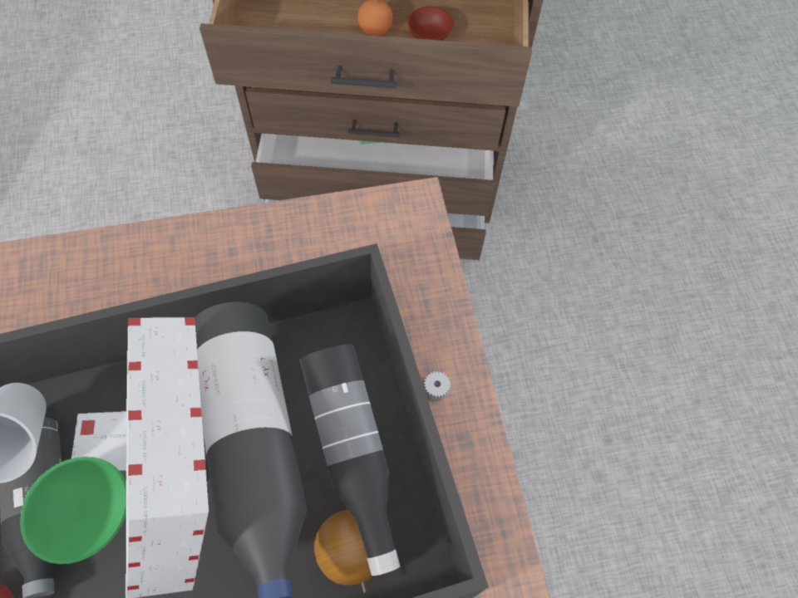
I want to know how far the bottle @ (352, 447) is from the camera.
28.5 inches
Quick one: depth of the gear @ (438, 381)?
35.2 inches
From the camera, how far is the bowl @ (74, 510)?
30.1 inches
